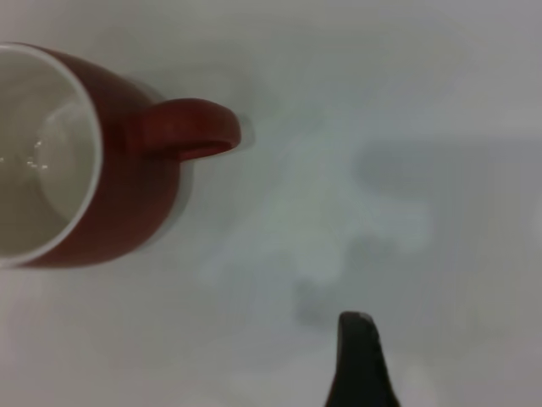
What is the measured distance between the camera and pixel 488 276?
0.244 meters

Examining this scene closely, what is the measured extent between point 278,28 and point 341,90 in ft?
0.145

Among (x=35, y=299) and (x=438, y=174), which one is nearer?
(x=438, y=174)

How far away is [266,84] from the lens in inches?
10.11

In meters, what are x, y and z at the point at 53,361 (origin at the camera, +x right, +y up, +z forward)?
(-0.111, -0.080, 0.271)

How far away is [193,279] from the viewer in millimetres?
261

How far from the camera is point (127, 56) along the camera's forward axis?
26.4 centimetres

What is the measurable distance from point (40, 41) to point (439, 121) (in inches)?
8.08

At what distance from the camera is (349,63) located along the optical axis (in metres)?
0.252

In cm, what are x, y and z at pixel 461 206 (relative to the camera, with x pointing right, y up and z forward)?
(9.3, 0.1, 24.6)

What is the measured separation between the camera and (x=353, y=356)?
10.2cm

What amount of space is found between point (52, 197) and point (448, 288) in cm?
20.0

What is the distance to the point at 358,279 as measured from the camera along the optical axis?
25.1 centimetres

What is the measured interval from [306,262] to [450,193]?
0.249 feet

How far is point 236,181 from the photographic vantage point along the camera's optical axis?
258 mm

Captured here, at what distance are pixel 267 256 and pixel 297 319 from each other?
3.4 cm

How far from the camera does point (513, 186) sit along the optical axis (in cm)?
24.3

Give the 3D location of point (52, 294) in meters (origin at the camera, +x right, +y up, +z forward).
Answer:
(-0.111, -0.045, 0.270)

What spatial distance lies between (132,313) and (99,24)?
149 mm
